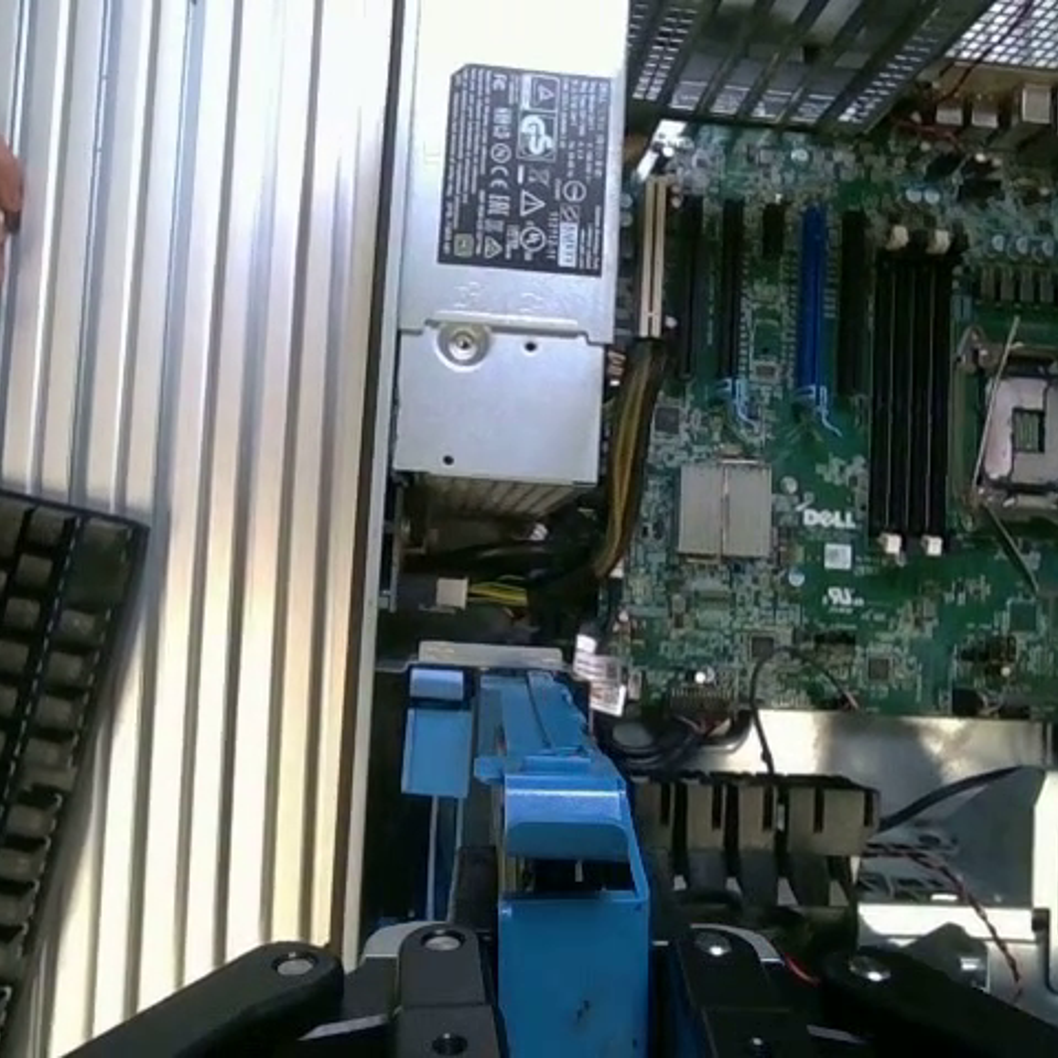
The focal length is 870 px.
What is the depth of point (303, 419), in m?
0.425
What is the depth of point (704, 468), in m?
0.405
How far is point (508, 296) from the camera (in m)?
0.261
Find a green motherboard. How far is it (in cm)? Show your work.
Location: (970, 607)
Opposite edges: (897, 715), (922, 138)
Size in pixels = √((922 - 897)² + (715 - 138)²) = 578 px
True size ≈ 28.2 cm
Distance = focal length · true size / size in pixels = 870 · 28.2 / 578 = 42.4 cm
